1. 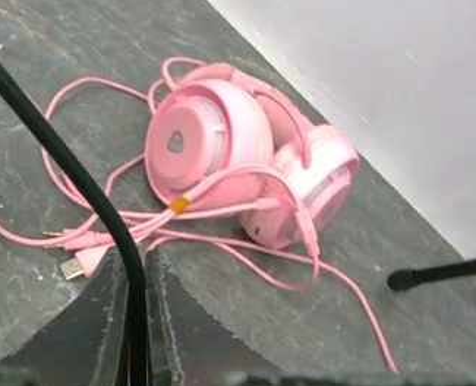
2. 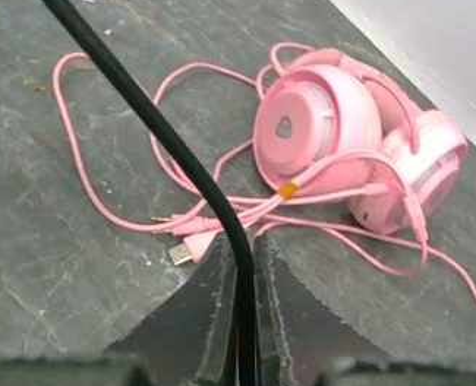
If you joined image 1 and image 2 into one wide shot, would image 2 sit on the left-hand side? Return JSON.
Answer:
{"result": "yes"}
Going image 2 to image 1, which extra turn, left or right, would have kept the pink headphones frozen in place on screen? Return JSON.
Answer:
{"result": "left"}
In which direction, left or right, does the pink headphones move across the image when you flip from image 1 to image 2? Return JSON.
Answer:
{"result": "right"}
